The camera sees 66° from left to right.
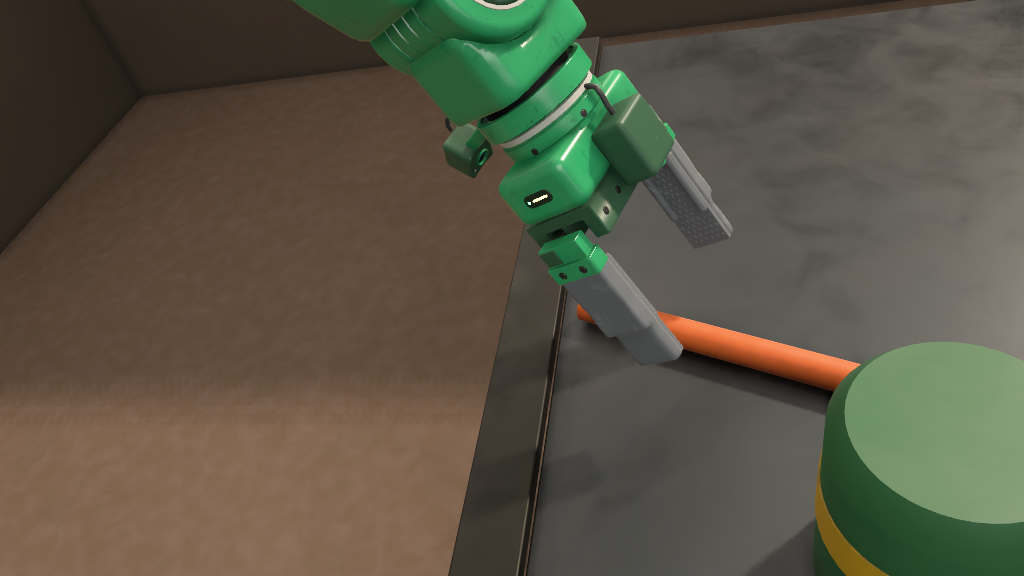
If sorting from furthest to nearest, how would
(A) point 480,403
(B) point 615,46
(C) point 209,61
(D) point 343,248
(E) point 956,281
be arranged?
(C) point 209,61
(D) point 343,248
(A) point 480,403
(B) point 615,46
(E) point 956,281

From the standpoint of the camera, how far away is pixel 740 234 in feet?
1.924

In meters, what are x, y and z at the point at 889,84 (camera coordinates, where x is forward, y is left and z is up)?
(0.682, -0.329, 0.177)

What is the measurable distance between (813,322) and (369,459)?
1171mm

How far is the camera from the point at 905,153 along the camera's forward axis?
24.12 inches

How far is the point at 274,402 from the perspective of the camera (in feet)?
5.579

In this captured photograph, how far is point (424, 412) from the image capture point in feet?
5.219

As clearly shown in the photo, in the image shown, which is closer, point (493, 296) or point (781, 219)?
point (781, 219)

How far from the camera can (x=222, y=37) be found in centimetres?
279.0

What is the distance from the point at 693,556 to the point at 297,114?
248.7cm

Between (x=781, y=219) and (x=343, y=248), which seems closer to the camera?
(x=781, y=219)

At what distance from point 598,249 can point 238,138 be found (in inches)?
96.52

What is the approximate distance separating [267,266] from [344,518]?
850 millimetres

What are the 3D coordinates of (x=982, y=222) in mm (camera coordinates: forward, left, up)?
(544, -327, 45)

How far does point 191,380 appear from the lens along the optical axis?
180.7 centimetres

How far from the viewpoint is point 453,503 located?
1422 mm

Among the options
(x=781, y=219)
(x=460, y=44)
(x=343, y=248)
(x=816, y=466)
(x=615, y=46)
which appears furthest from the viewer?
(x=343, y=248)

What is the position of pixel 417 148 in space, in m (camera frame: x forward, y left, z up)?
(2.328, 0.281, 0.415)

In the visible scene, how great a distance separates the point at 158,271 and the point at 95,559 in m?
0.880

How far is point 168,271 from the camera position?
2143 millimetres

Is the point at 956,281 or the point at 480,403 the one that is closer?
the point at 956,281

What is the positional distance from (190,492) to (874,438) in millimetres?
1527

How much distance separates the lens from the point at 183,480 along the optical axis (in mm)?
1597
